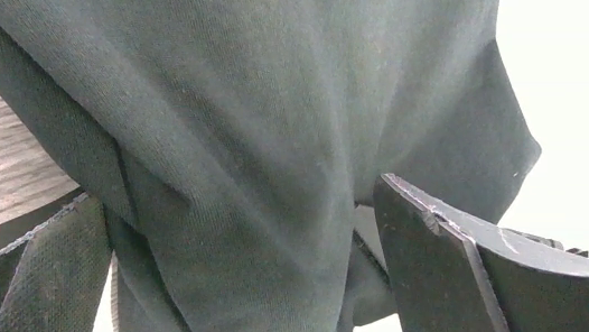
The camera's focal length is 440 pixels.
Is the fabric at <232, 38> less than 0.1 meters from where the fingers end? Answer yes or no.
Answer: yes
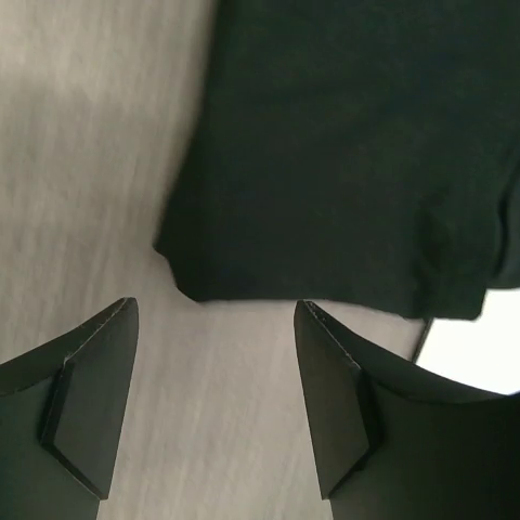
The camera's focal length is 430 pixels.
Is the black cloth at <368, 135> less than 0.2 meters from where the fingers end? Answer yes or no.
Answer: yes
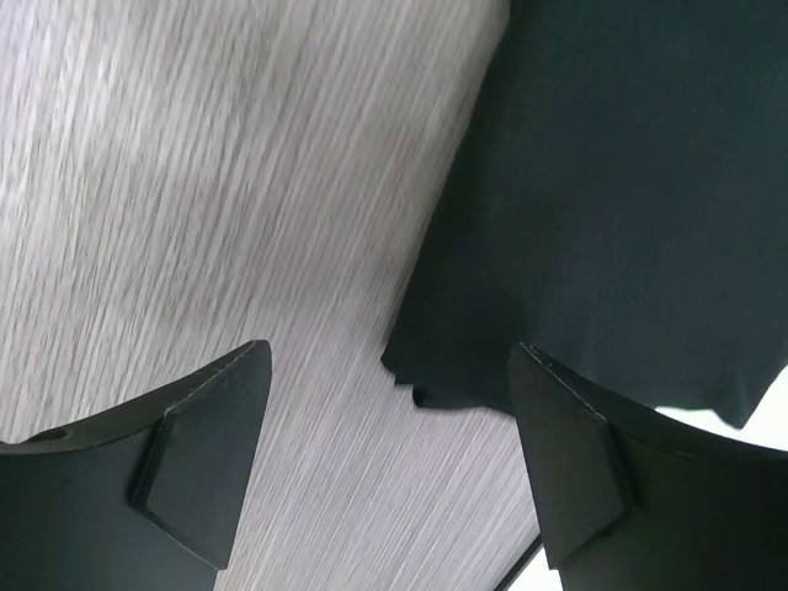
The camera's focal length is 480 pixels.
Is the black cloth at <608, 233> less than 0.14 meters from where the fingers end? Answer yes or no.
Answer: yes
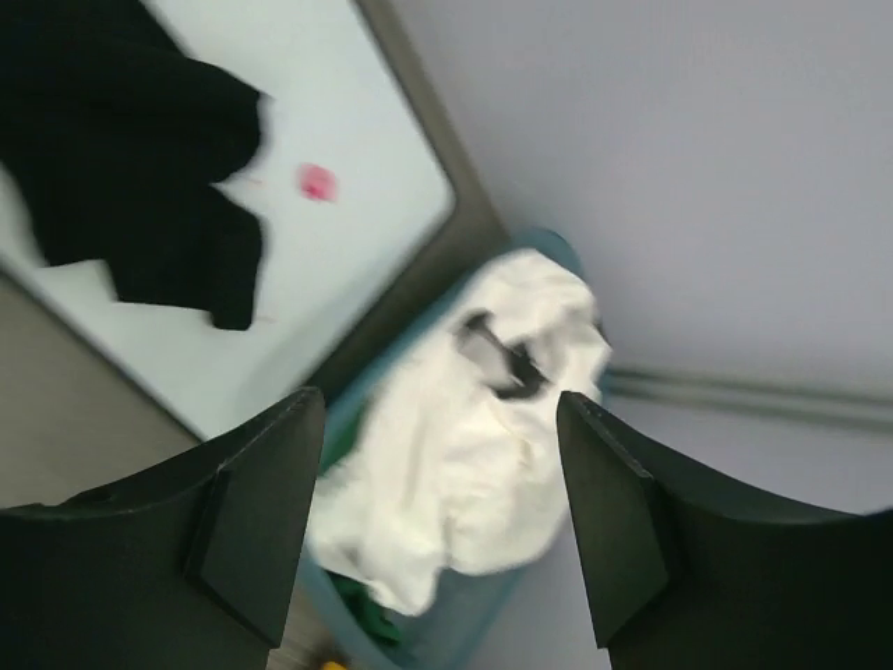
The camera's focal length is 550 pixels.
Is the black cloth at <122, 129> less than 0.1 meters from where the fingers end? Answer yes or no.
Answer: no
